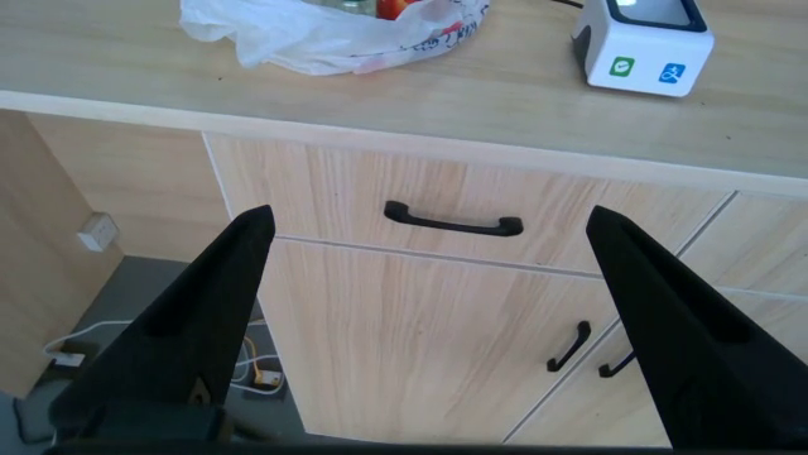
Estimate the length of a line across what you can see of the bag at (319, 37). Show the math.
Physical size: about 23.7 cm
Opposite edges: (195, 37), (465, 37)
Size in pixels = 465 - 195 = 270 px
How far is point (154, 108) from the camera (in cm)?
32.5
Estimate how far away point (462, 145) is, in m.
0.321
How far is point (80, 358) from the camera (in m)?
1.137
